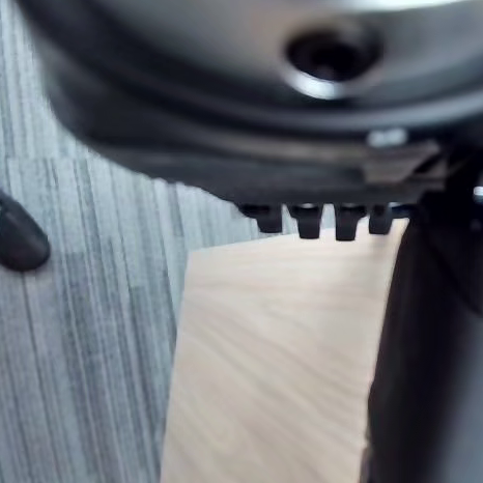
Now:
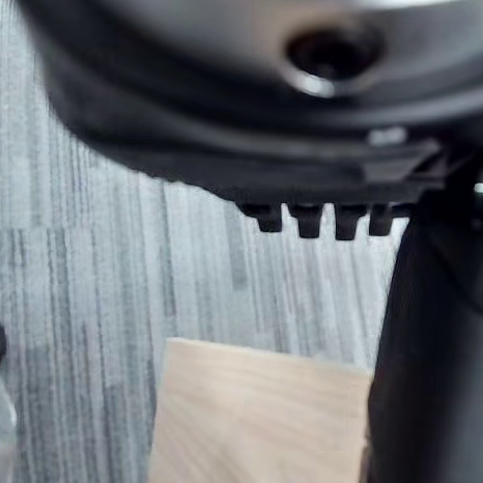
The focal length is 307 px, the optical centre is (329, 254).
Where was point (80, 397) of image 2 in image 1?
[111, 293]
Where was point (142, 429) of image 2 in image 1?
[162, 322]
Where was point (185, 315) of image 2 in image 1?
[191, 236]
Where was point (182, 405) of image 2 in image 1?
[188, 290]
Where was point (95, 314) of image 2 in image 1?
[118, 231]
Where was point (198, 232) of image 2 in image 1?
hidden
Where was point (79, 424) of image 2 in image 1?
[112, 313]
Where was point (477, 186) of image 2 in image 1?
on the gripper
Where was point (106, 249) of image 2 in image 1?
[121, 178]
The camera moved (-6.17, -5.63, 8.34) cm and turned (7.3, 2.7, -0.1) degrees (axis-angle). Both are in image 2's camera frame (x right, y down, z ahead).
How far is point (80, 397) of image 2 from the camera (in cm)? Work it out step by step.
Same point in image 1: (111, 293)
Lens distortion: small
With the camera's turn undone = (111, 293) rotated by (-7.3, -2.7, 0.1) degrees = (82, 335)
Shift in y = 335 − 397 = -62 px
Pixels from centre = 335 − 254 = 81 px
Depth = (focal length × move down − pixels from centre × move ahead) ÷ shift = (307 × (-5.63) − 81 × 8.34) ÷ (-62) = (-1728.41 − 675.54) ÷ (-62) = -2403.95 ÷ (-62) = 38.8 cm
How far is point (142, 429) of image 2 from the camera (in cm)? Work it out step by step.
Same point in image 1: (162, 322)
Lens distortion: small
With the camera's turn undone = (162, 322) rotated by (-7.3, -2.7, 0.1) degrees = (136, 367)
Shift in y = 367 − 429 = -62 px
Pixels from centre = 367 − 254 = 113 px
Depth = (focal length × move down − pixels from centre × move ahead) ÷ shift = (307 × (-5.63) − 113 × 8.34) ÷ (-62) = (-1728.41 − 942.42) ÷ (-62) = -2670.83 ÷ (-62) = 43.1 cm
